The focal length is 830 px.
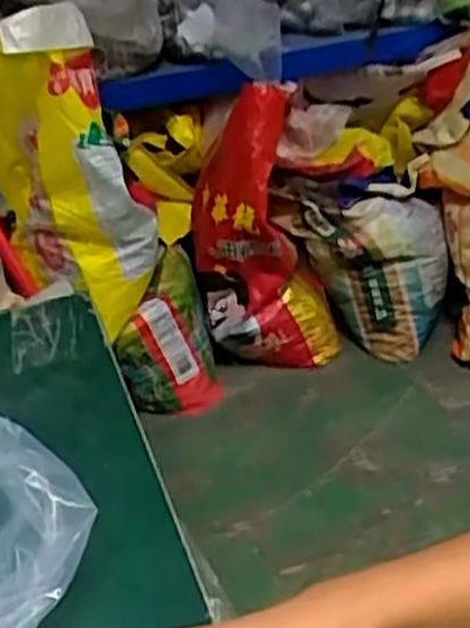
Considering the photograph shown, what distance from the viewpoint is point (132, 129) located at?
1.704 metres

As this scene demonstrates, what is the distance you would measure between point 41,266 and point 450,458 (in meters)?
0.816

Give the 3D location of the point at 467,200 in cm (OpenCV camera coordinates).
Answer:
(46.6, -22.6, 167.4)

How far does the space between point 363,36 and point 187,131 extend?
16.27 inches

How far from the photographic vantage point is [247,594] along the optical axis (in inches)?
50.08

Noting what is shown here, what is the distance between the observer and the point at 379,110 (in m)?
1.848

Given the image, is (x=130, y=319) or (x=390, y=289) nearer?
(x=130, y=319)

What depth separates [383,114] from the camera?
1874 mm

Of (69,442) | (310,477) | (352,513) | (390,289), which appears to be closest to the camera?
(69,442)

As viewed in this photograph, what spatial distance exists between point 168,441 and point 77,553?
122.7 centimetres

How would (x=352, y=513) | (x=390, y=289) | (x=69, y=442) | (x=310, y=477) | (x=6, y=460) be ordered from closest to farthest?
(x=6, y=460) < (x=69, y=442) < (x=352, y=513) < (x=310, y=477) < (x=390, y=289)

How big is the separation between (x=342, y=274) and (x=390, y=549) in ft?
2.025

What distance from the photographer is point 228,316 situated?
1715mm

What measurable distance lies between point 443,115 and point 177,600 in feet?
5.125

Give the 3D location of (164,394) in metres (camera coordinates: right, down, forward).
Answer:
(-0.138, 0.159, 1.638)

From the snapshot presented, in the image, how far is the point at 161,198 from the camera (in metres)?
1.729

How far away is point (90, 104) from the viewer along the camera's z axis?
1488 mm

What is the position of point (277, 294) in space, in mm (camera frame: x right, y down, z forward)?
(87, -40, 1721)

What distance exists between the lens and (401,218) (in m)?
1.718

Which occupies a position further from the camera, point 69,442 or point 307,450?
point 307,450

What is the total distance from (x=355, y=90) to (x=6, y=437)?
1.515 metres

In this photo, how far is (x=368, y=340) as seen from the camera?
1.790 meters

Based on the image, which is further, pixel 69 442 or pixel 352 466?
pixel 352 466
